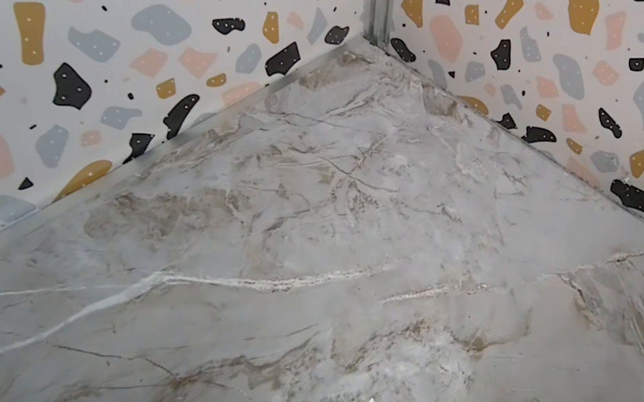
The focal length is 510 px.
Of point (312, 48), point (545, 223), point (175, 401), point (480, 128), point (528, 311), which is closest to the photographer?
point (175, 401)

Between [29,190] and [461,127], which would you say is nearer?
[29,190]

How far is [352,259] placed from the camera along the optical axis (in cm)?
51.9

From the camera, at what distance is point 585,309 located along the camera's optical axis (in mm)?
477

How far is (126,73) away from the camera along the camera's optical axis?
0.57m

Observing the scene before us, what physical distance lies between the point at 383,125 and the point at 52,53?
0.32 m

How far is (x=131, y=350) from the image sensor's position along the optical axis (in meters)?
0.47

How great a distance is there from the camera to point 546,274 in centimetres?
50.3

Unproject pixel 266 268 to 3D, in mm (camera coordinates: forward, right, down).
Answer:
(513, -46, 62)

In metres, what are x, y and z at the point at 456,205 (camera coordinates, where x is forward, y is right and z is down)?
(0.565, 0.154, 0.006)

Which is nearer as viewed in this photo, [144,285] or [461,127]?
[144,285]

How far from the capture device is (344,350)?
457mm

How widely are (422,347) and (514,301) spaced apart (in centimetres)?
11.0

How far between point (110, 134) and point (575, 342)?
1.672 feet

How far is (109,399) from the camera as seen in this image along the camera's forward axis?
44.2 centimetres

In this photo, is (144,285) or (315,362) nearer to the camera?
(315,362)

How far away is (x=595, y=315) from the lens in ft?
1.55

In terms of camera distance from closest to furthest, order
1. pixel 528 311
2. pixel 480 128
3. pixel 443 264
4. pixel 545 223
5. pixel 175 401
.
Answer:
pixel 175 401
pixel 528 311
pixel 443 264
pixel 545 223
pixel 480 128

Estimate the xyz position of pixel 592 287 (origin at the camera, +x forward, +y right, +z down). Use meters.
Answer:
(0.493, 0.291, 0.088)

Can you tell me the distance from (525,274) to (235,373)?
11.57 inches

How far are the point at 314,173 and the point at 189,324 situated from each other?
0.20m

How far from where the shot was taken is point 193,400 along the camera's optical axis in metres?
0.44

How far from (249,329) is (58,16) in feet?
0.95
